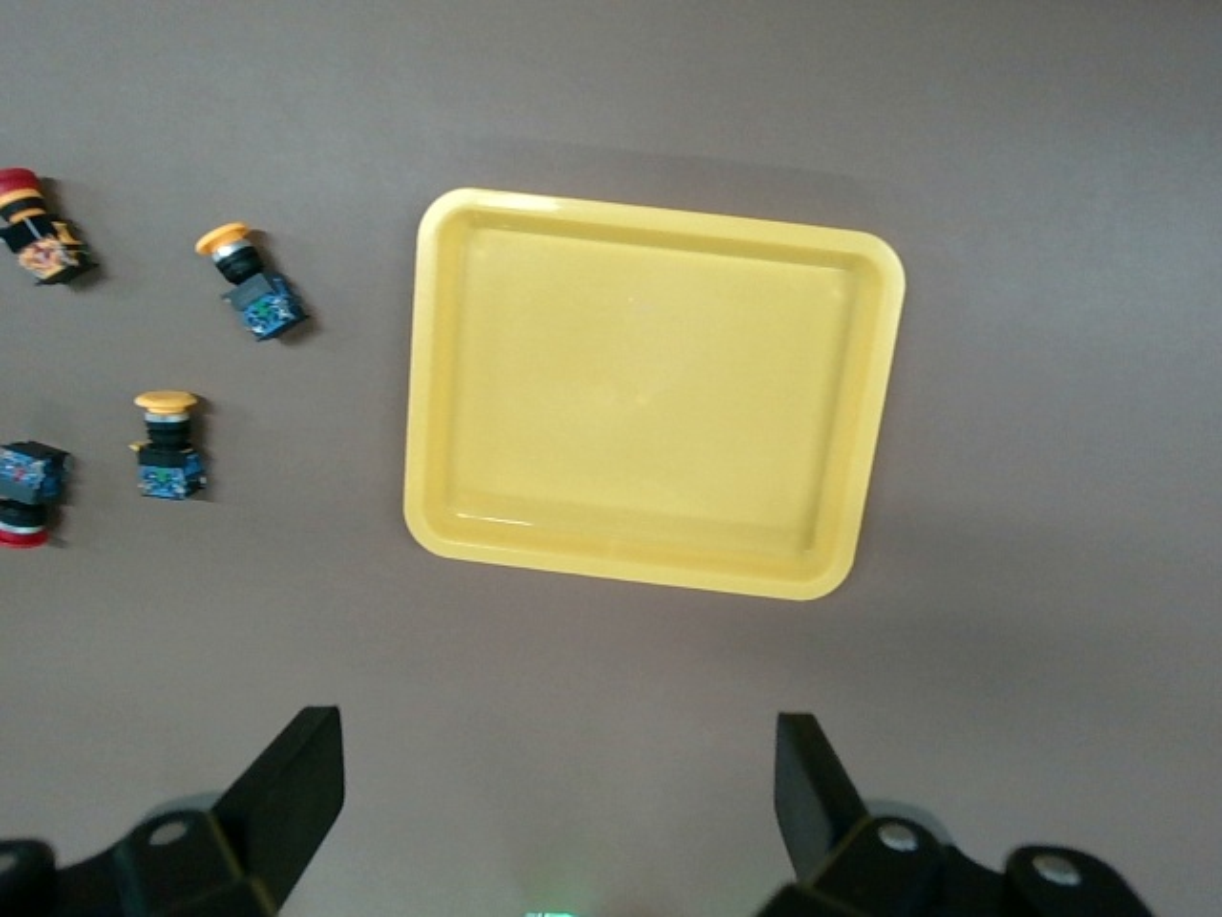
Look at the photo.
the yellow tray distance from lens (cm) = 55.4
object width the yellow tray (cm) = 33.9
